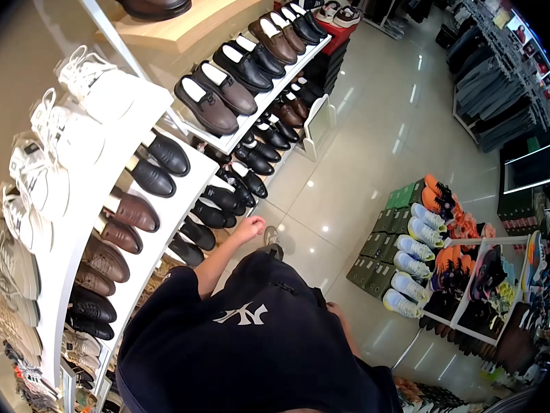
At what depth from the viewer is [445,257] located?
92.9 cm

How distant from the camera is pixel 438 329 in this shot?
835 mm

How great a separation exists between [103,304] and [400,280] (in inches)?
53.81

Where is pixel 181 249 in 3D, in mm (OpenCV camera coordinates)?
(-450, 205, 935)

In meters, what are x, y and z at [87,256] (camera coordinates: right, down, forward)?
(-0.641, 0.165, 0.492)

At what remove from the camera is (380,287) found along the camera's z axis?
986 mm

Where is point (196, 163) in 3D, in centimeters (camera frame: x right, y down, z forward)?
(-27.2, -15.1, 69.2)

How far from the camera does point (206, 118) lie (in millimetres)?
636

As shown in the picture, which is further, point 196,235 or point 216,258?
point 196,235

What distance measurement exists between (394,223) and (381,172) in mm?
722

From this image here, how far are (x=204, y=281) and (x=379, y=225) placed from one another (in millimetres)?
1420

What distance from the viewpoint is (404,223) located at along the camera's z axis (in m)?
1.19

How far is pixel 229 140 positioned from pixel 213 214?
418mm

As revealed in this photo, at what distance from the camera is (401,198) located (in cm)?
136.7

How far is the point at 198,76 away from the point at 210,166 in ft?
1.10

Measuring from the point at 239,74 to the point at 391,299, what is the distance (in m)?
1.24

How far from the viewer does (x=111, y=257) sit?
0.58 m

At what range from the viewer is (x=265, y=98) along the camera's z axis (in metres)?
0.75

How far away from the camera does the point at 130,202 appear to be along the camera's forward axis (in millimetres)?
583
